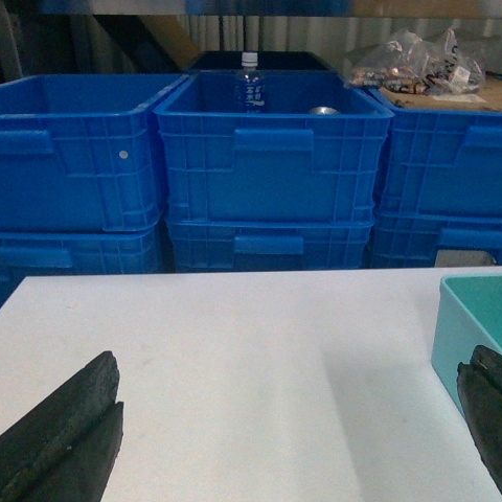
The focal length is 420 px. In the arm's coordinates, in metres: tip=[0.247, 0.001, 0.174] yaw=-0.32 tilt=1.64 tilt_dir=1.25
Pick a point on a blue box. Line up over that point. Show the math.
Blue box: pixel (499, 314)
Spot straight below the gripper: below the picture
Error right in the picture ≈ 0.242 m
Error up in the picture ≈ 0.276 m
Picture right, in the arm's axes = (cos(yaw), sin(yaw)) = (cos(-0.32), sin(-0.32)) = (0.949, -0.315)
Picture up, in the arm's axes = (-sin(yaw), cos(yaw)) = (0.315, 0.949)
Move = error right × picture right + error up × picture up = 0.242 × (0.949, -0.315) + 0.276 × (0.315, 0.949) = (0.317, 0.186) m
Goal = tip + move = (0.247, 0.001) + (0.317, 0.186) = (0.564, 0.187) m
Distance to move = √(0.317² + 0.186²) = 0.368 m
Lined up to begin with (within 0.02 m)? 0.368 ≥ 0.02, so no
